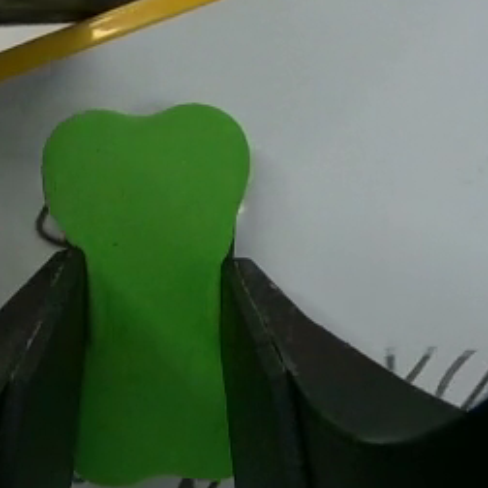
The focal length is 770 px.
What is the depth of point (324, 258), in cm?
16.2
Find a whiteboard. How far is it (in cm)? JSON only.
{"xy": [475, 82], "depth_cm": 16.3}
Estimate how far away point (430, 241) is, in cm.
16.5
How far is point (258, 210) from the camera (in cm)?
15.9
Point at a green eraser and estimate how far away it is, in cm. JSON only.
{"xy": [144, 188], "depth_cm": 14.1}
